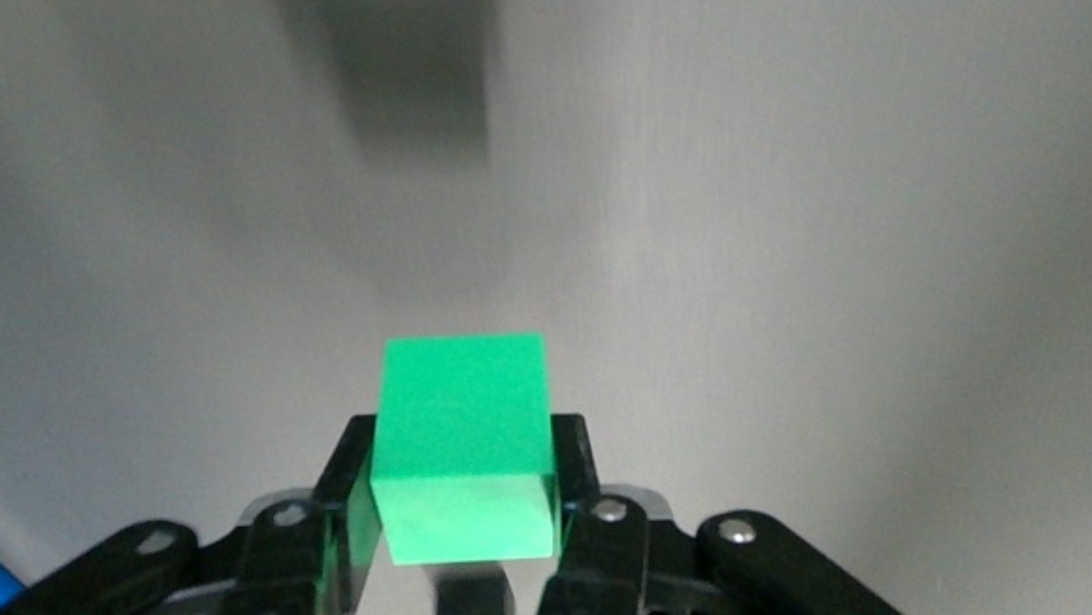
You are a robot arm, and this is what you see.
Ignore everything else; how wide is the green cube near (464, 457)? Reply in plain English.

Around 34 mm across.

How far off is the green cube near (464, 457) from whoever took this picture? Reply in plain English.

139 mm.

